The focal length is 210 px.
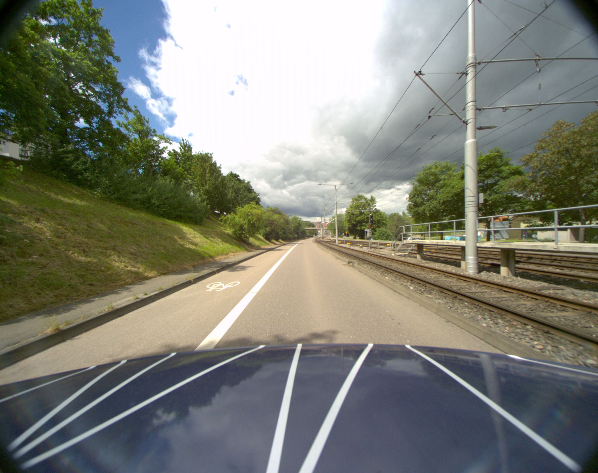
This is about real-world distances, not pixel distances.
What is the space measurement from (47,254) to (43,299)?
6.94 ft

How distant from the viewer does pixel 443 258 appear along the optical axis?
456 inches

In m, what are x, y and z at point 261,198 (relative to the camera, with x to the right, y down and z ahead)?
(-13.41, -13.98, 72.75)

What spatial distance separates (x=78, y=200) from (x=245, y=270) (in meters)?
10.2

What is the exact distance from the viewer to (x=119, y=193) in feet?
48.0

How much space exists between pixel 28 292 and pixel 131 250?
442cm

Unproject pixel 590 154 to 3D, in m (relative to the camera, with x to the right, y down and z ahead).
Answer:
(16.27, -4.72, 11.76)

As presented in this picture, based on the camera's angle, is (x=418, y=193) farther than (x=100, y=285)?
Yes

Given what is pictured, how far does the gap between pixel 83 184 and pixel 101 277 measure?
12.4m

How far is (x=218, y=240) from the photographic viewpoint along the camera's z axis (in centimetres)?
1870

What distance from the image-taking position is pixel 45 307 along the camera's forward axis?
15.2 ft

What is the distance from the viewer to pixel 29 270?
5.26 meters

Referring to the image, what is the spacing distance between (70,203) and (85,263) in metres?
6.25

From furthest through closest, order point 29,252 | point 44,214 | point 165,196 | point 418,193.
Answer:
point 418,193 > point 165,196 > point 44,214 > point 29,252

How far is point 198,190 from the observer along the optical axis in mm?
30612

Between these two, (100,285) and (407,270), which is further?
(407,270)

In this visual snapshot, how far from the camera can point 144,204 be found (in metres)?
16.0

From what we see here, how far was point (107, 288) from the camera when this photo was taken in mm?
6140

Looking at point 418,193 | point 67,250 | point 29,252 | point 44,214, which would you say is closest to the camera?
point 29,252

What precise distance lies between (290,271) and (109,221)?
28.8 feet

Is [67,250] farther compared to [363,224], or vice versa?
[363,224]

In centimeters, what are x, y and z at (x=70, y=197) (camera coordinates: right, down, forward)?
(-1258, -228, 1148)

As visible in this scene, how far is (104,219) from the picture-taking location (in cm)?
974
